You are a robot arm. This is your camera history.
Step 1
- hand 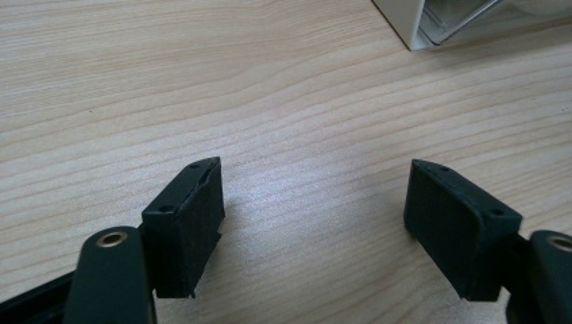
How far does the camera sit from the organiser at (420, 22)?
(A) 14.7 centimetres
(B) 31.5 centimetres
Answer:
(A) 14.7 centimetres
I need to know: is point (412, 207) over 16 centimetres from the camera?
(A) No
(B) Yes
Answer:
(A) No
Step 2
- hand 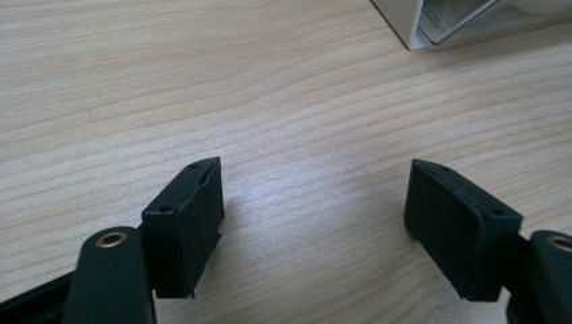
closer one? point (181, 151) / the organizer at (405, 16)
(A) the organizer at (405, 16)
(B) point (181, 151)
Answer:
(B) point (181, 151)
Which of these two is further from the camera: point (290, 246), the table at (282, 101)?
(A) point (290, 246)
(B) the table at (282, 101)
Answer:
(B) the table at (282, 101)
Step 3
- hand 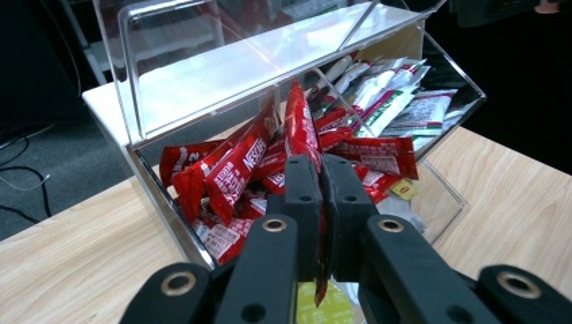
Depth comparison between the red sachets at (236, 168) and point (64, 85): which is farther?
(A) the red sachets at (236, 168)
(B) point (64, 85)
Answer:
(B) point (64, 85)
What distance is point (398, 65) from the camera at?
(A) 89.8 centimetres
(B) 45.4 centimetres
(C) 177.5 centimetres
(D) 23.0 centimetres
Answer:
(D) 23.0 centimetres
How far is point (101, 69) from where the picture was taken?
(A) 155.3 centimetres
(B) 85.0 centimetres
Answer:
(A) 155.3 centimetres
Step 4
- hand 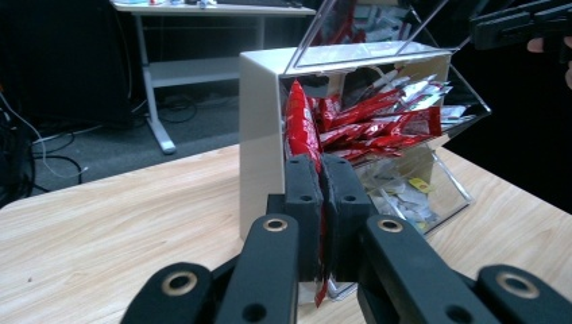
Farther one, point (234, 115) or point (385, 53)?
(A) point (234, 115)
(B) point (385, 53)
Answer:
(A) point (234, 115)
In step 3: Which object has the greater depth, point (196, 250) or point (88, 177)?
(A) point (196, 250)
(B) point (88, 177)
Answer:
(B) point (88, 177)
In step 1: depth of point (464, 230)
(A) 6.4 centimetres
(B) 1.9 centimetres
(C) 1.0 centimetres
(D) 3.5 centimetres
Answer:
(A) 6.4 centimetres
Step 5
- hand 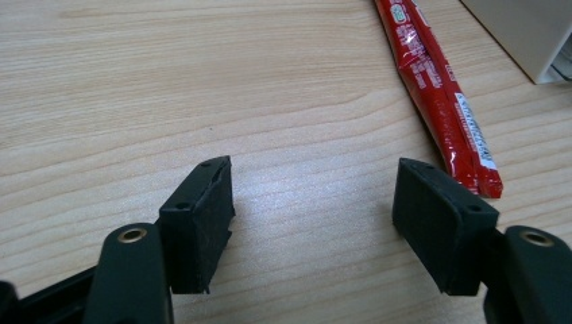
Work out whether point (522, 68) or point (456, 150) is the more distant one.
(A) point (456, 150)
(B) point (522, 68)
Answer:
(B) point (522, 68)
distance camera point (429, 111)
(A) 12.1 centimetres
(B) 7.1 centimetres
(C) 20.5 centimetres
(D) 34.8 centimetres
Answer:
(A) 12.1 centimetres
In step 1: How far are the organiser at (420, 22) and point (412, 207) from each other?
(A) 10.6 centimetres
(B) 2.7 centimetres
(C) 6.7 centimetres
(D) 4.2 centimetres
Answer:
(A) 10.6 centimetres
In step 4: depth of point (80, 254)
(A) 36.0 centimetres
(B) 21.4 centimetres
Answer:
(A) 36.0 centimetres
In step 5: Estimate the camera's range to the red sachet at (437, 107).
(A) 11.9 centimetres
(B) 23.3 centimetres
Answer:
(A) 11.9 centimetres
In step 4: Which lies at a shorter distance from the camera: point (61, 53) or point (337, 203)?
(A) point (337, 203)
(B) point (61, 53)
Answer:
(A) point (337, 203)
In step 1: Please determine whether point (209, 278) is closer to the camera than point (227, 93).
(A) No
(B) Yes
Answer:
(B) Yes
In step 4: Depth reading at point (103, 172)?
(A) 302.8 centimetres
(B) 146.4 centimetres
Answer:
(B) 146.4 centimetres
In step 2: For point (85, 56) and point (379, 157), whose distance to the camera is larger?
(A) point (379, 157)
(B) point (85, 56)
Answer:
(B) point (85, 56)
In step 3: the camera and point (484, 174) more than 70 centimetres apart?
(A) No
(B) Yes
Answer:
(A) No
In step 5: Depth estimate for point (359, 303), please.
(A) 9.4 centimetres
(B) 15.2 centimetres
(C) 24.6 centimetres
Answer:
(A) 9.4 centimetres
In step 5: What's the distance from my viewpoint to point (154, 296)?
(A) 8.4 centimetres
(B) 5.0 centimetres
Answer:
(B) 5.0 centimetres
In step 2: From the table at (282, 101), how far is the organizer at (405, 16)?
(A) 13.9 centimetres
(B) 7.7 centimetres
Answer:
(B) 7.7 centimetres
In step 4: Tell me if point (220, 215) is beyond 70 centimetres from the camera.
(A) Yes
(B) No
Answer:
(B) No
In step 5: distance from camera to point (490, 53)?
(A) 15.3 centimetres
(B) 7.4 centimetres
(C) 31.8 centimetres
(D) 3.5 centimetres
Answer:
(A) 15.3 centimetres
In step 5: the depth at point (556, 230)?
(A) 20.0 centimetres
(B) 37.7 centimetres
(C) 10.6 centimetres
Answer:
(C) 10.6 centimetres
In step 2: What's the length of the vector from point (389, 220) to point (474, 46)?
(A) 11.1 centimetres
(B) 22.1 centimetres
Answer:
(A) 11.1 centimetres
